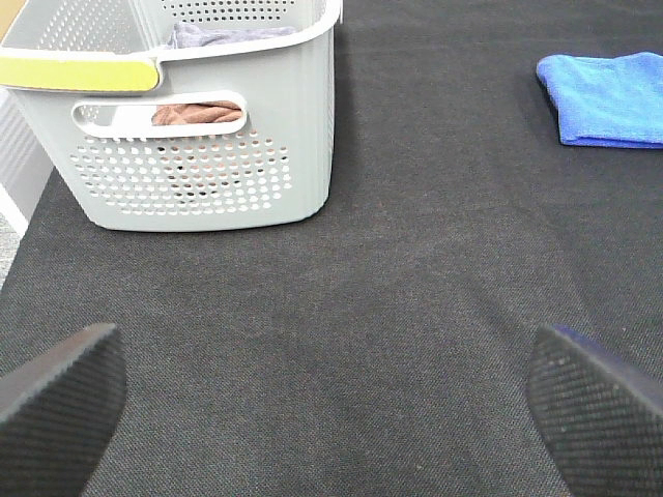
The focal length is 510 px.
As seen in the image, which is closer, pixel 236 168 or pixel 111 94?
pixel 111 94

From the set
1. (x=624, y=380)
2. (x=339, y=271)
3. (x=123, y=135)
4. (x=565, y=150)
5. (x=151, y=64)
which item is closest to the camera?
(x=624, y=380)

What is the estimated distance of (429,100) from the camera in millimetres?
543

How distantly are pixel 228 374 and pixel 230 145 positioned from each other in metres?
0.160

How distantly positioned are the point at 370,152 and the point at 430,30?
0.778ft

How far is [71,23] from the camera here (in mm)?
449

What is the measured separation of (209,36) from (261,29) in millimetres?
60

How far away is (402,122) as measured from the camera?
0.522m

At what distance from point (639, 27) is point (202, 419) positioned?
2.108 feet

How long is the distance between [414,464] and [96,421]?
25.3 centimetres

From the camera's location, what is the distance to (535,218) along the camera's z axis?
0.432m

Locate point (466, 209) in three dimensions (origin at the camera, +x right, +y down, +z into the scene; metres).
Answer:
(0.118, -0.014, 0.442)

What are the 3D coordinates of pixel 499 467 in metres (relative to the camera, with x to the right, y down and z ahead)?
(0.102, 0.145, 0.310)

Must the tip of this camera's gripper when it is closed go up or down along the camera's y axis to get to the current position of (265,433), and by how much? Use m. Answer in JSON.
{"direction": "down", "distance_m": 0.101}

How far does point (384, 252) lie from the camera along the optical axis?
0.415 meters

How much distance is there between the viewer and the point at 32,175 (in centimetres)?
56.4

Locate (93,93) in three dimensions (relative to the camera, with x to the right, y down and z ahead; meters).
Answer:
(-0.146, -0.082, 0.319)

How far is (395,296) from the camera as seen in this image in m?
0.388

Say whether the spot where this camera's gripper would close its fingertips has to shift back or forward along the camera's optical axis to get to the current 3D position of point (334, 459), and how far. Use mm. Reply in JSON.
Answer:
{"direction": "forward", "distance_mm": 197}

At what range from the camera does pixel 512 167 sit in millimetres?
473

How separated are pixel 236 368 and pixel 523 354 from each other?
0.657 ft

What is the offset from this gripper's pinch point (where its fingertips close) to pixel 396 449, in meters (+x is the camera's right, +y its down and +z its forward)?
(0.041, 0.107, 0.199)

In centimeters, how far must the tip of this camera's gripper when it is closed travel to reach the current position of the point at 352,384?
23.9

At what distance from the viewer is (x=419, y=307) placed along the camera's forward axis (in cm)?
38.2

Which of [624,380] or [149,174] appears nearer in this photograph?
[624,380]

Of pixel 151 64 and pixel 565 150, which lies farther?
pixel 565 150

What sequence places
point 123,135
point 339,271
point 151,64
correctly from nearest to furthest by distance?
point 151,64 → point 123,135 → point 339,271
